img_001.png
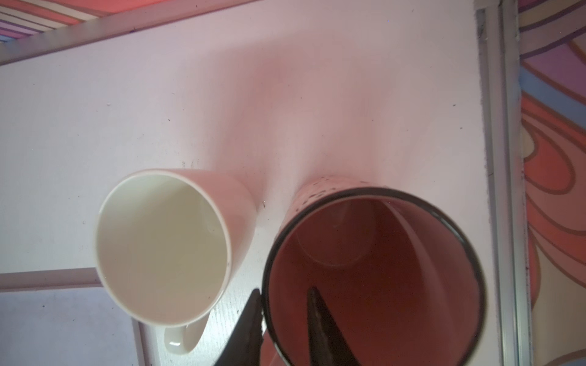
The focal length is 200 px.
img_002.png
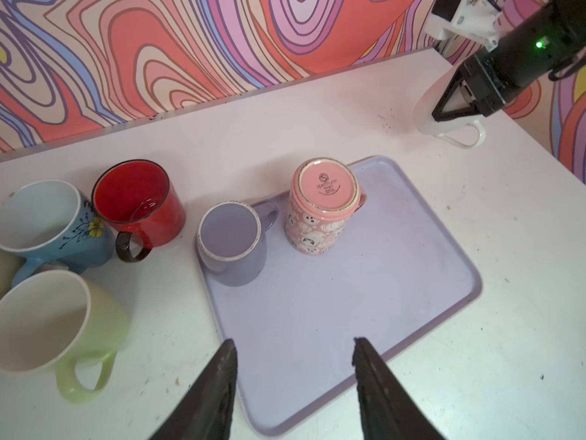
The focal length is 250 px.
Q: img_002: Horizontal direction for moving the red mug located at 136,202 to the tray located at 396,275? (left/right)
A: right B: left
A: A: right
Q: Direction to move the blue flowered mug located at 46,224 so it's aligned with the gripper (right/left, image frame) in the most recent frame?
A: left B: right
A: B: right
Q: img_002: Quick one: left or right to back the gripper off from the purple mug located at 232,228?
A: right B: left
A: A: right
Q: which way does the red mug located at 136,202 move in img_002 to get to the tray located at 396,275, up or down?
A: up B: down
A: B: down
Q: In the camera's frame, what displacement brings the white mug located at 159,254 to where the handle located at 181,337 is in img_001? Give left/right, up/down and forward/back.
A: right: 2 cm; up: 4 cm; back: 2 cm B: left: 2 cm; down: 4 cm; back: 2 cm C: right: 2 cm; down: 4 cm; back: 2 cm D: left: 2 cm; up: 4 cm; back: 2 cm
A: C: right: 2 cm; down: 4 cm; back: 2 cm
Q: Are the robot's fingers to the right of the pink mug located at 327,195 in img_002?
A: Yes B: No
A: B: No
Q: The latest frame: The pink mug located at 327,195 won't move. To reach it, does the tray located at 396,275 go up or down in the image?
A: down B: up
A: B: up
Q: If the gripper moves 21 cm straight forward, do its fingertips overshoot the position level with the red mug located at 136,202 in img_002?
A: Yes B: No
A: B: No
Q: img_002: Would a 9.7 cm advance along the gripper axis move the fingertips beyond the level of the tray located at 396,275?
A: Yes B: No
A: B: No
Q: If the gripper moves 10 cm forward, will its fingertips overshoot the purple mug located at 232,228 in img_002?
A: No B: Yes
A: A: No
